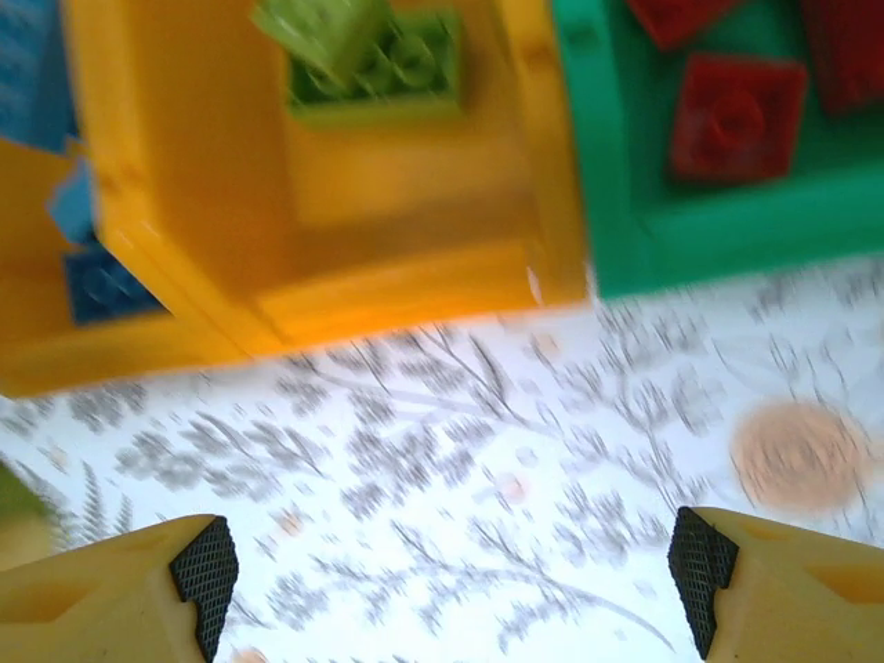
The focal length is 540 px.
Operator: How far away is the lime green lego seen at (409, 79) from the hand's fingertips? Write numbers in words.
Robot: Fifteen centimetres.
Operator: Give the up/down error between the gripper's forward axis and the red lego seen at (741, 107), measured in the wrist camera view. Write numbers in words.
Robot: Seven centimetres up.
Operator: Work out how far left or right the red lego seen at (741, 107) is from the claw. Write numbers in words.
Robot: Eight centimetres to the right.
Operator: remaining TCP advance to the red lego seen at (741, 107)? Write numbers in words.
Robot: Ten centimetres.
